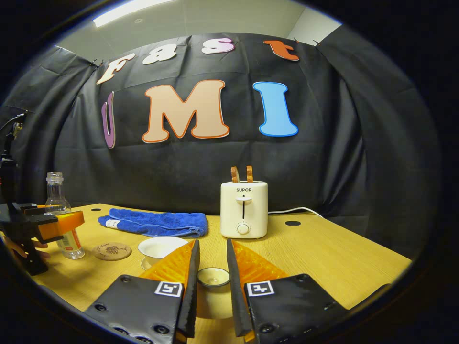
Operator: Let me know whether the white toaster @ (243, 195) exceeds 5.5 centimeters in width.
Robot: yes
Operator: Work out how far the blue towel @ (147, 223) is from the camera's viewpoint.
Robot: Estimated at 43.8 centimeters.
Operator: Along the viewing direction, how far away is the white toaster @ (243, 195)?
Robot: Around 37.4 centimeters.
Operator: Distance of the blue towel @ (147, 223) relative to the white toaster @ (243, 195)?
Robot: Around 32.1 centimeters, point to point.
